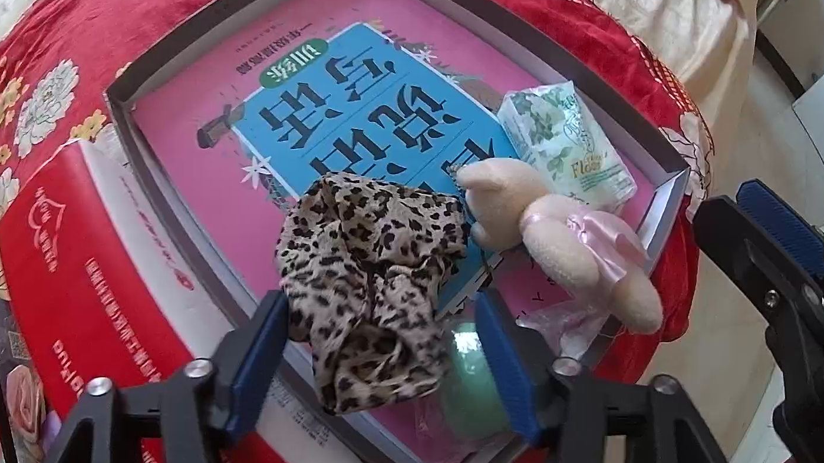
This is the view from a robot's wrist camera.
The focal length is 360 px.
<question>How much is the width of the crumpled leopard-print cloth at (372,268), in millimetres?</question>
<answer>Roughly 56 millimetres.</answer>
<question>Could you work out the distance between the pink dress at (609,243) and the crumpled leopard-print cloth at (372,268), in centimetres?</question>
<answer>Roughly 8.8 centimetres in a straight line.</answer>
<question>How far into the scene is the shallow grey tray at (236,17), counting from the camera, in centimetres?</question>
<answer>22.2 centimetres or so.</answer>
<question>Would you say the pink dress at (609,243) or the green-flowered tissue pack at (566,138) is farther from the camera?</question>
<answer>Farther: the green-flowered tissue pack</answer>
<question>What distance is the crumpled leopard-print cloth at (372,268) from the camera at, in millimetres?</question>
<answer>It's 133 millimetres away.</answer>
